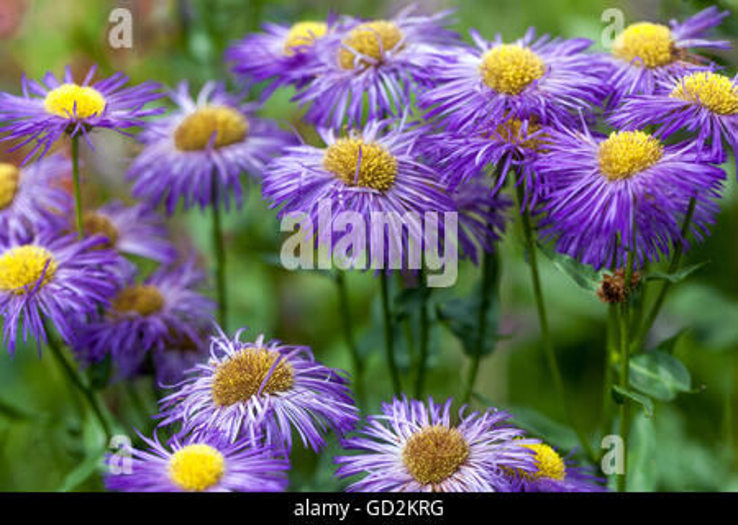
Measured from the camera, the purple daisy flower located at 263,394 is 31 centimeters away.
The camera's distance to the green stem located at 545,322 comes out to 35 centimeters.
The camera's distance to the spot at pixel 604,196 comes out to 31 centimeters.
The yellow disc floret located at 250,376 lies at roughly 31 centimeters from the camera.
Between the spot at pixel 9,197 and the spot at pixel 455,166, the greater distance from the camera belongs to the spot at pixel 9,197.
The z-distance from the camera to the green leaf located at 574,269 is 33 centimeters.
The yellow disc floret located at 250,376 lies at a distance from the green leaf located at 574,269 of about 8 centimeters.
